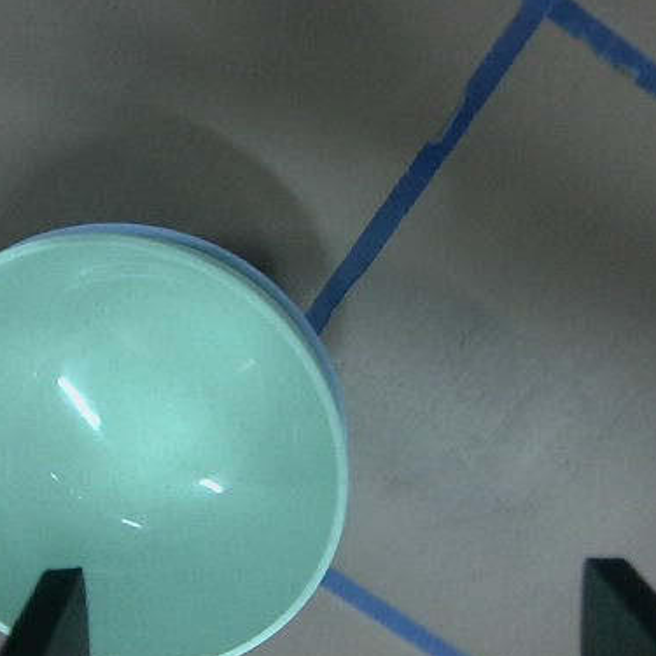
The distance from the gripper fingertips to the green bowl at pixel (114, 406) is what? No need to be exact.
19 centimetres
